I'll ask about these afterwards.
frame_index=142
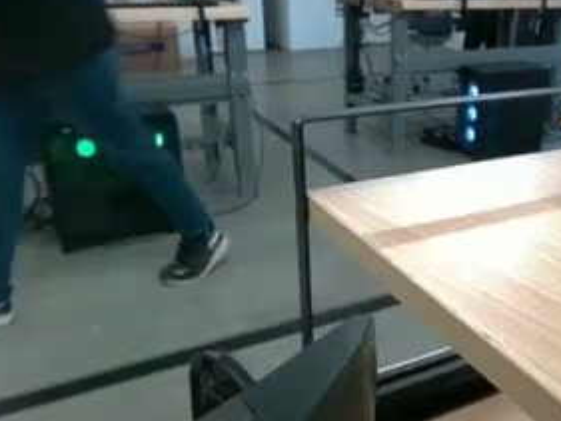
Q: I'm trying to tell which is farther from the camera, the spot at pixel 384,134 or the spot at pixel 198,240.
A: The spot at pixel 384,134.
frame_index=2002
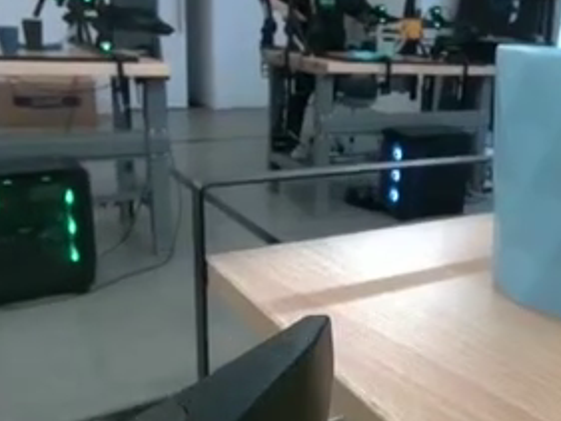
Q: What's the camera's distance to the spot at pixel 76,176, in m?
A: 2.60 m.
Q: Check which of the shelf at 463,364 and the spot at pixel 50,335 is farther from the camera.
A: The spot at pixel 50,335.
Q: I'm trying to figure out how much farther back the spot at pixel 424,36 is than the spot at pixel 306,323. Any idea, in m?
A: 3.38 m.
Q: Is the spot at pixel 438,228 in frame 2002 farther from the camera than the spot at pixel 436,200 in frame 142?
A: Yes.
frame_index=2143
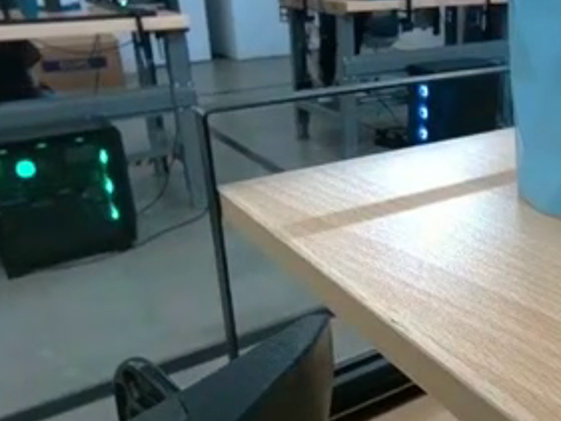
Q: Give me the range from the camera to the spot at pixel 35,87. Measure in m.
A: 2.77 m.
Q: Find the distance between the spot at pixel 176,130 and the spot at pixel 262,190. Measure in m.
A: 2.74 m.
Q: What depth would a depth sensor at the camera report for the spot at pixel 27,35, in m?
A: 2.31 m.
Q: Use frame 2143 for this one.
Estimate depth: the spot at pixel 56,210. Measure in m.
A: 2.64 m.
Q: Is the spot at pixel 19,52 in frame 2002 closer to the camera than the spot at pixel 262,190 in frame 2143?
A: No.
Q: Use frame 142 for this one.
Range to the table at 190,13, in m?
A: 2.37 m.
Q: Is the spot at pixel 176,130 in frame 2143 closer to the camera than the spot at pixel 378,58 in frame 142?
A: Yes.
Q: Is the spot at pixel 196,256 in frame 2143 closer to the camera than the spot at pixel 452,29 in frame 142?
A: Yes.
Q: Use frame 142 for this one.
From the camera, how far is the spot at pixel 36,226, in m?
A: 2.95 m.
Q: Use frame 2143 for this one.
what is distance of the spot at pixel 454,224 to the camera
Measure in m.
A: 0.23 m.
